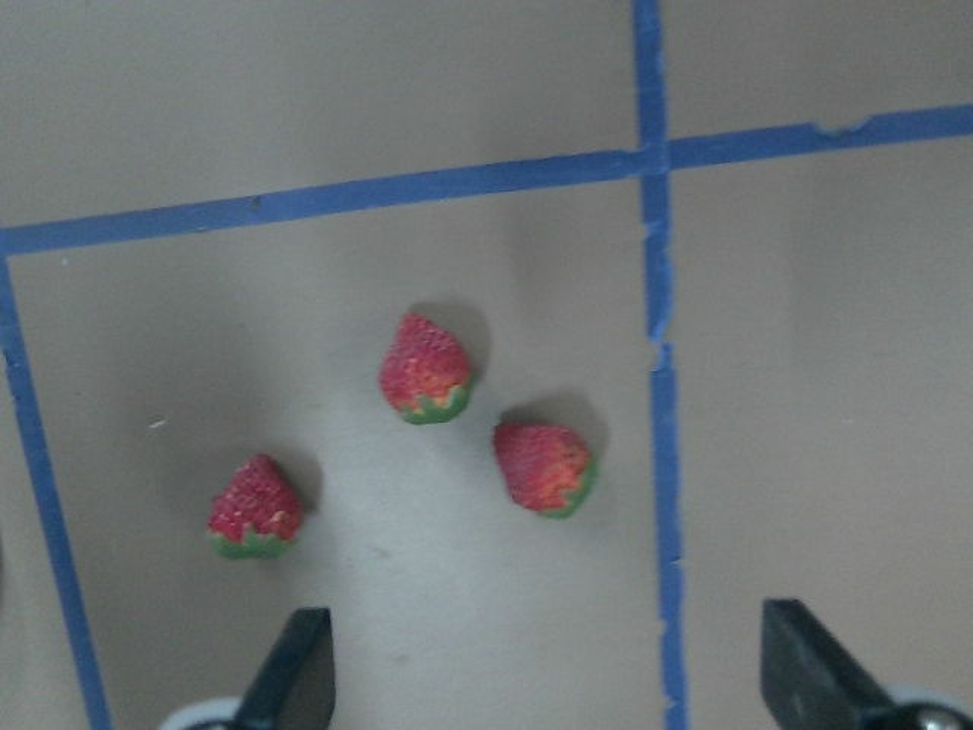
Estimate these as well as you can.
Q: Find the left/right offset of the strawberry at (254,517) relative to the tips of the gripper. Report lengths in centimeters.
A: Left 9.6 cm
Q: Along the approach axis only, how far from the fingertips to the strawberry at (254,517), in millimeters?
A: About 87 mm
